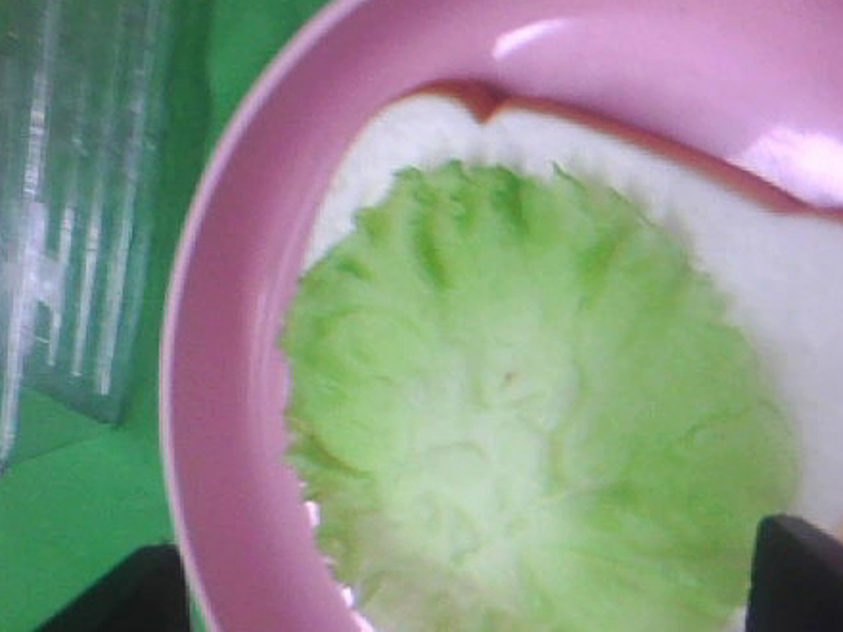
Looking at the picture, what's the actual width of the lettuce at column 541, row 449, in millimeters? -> 111 mm
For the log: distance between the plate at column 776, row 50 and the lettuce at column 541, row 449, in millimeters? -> 85 mm
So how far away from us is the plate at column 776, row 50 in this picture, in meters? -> 0.174 m
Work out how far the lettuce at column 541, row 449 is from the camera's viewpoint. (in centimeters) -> 18.9 cm
